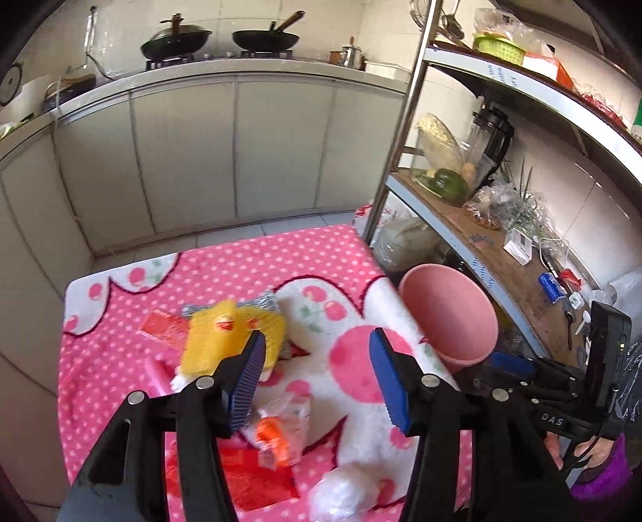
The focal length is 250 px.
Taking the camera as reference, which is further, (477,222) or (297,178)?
(297,178)

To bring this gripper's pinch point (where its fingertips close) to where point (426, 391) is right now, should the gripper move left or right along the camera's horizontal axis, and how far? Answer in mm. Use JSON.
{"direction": "right", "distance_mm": 37}

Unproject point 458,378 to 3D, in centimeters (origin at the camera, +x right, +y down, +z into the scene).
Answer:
(41.8, 31.7, 61.2)

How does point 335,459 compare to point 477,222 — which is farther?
point 477,222

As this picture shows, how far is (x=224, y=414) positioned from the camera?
6.5 cm

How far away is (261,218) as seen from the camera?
1.159m

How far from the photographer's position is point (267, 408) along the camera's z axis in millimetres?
199

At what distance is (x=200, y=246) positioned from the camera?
3.379ft

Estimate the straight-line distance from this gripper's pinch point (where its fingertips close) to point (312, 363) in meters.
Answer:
0.161

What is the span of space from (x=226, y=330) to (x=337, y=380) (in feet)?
0.452

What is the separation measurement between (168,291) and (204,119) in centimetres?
74.0

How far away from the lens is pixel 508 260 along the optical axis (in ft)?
1.408

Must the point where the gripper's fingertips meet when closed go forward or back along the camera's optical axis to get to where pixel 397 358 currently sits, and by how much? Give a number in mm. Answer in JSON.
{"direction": "back", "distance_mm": 38}

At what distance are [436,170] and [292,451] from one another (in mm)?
655

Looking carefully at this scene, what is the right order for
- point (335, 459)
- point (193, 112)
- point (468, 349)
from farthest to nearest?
point (193, 112)
point (468, 349)
point (335, 459)

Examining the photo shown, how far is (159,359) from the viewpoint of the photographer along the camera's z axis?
0.774ft

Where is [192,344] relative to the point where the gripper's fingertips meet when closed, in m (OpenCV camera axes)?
(-0.124, 0.035, 0.083)

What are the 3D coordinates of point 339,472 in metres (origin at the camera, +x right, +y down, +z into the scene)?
(0.018, 0.173, 0.164)

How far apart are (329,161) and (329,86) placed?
0.362 m

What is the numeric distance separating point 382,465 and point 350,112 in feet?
3.759

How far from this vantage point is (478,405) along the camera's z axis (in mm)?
65

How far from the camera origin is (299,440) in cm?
17.9

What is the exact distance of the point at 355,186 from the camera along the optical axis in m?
1.240

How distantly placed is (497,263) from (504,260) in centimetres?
3.1

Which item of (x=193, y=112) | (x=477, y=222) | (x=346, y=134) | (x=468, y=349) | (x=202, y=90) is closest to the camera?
(x=468, y=349)

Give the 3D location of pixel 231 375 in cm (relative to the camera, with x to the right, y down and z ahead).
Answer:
(-3.2, 3.7, 8.1)

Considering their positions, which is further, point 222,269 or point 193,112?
point 193,112
